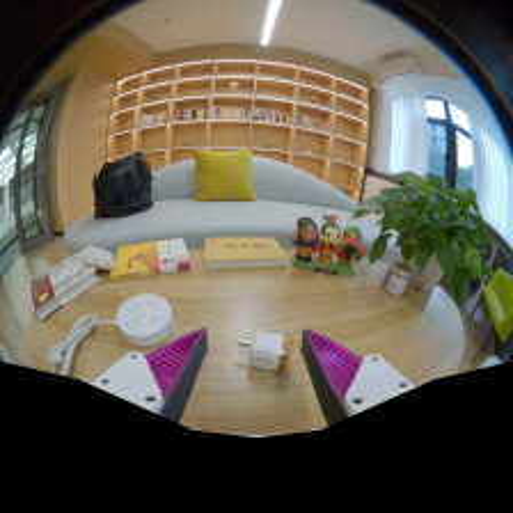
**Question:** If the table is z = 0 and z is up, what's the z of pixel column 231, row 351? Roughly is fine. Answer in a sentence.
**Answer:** It's 0.00 metres up.

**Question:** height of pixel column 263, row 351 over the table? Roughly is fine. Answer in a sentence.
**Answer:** Its height is 0.05 metres.

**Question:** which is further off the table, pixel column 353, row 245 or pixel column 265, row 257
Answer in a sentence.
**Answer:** It's pixel column 353, row 245.

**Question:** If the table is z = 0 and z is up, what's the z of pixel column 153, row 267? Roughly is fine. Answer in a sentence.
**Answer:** Its height is 0.02 metres.

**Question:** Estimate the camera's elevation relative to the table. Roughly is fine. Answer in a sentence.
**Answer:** The camera is at 0.26 metres.

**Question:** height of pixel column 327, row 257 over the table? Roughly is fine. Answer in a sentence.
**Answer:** Its height is 0.03 metres.

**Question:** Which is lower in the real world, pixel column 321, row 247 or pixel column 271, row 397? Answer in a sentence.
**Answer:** It's pixel column 271, row 397.

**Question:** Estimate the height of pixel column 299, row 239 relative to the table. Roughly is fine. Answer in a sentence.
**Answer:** It's 0.07 metres up.

